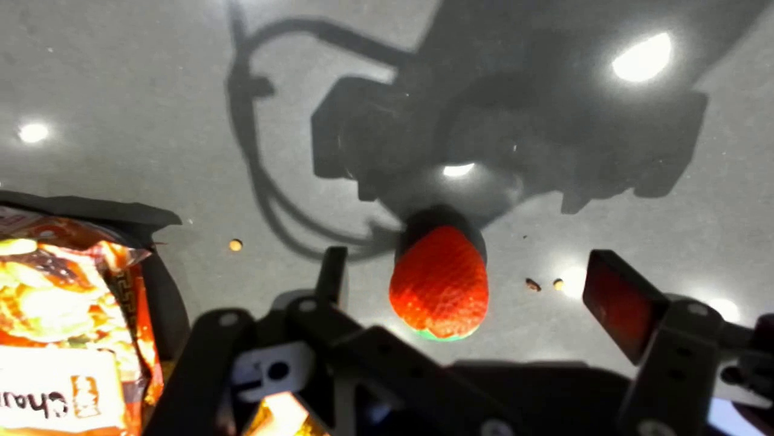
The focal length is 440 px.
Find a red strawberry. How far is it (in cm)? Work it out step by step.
Position in the image: (441, 284)
Opposite edges: (406, 251), (479, 324)
Size in pixels = √((479 - 406)² + (324 - 251)²) = 103 px
Real size ≈ 4.5 cm
Depth = focal length × real size / size in pixels = 440 × 4.5 / 103 = 19.2 cm
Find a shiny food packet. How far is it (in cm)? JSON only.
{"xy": [55, 303], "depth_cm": 20.9}
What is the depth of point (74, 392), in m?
0.23
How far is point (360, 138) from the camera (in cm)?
20.3
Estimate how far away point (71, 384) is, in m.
0.23
